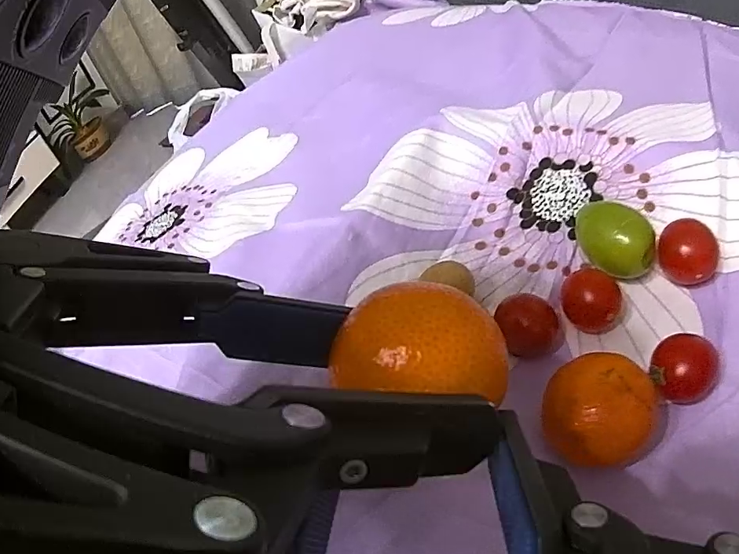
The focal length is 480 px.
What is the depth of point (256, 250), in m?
0.29
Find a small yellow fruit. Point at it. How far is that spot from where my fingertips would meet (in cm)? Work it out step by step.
Where the fingertips would meet: at (425, 434), depth ≈ 12.9 cm
Small yellow fruit: at (447, 268), depth ≈ 22.6 cm
Forward = object depth − fingertip depth = 22.6 − 12.9 = 9.7 cm
Right of the fingertips ≈ 1.1 cm
Down from the fingertips ≈ -5.2 cm
Total distance = √(forward² + right² + down²) = √(9.7² + 1.1² + (-5.2)²) = 11.1 cm
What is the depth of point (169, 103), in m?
1.87
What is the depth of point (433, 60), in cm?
42.6
